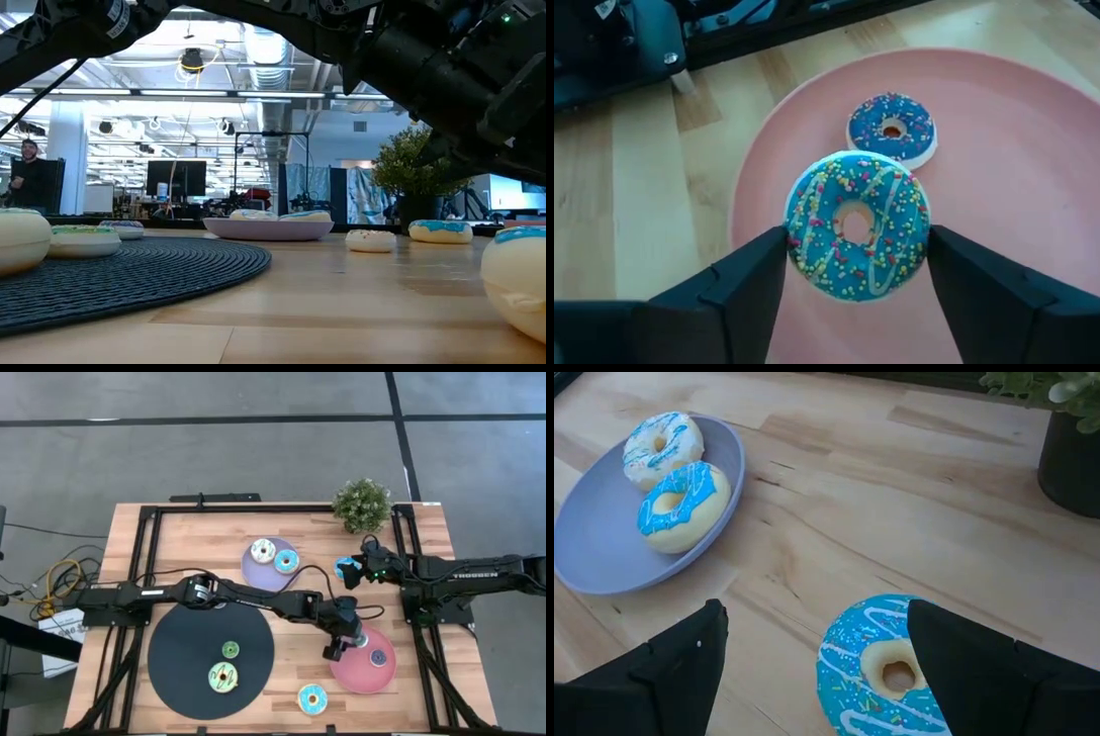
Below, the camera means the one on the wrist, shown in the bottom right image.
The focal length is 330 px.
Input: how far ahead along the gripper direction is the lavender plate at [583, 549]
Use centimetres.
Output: About 19 centimetres.
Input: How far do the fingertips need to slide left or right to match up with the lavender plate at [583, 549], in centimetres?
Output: Left: 20 centimetres.
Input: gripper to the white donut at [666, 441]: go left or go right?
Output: Left.
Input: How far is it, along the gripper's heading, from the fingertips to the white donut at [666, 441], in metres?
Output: About 0.23 metres.
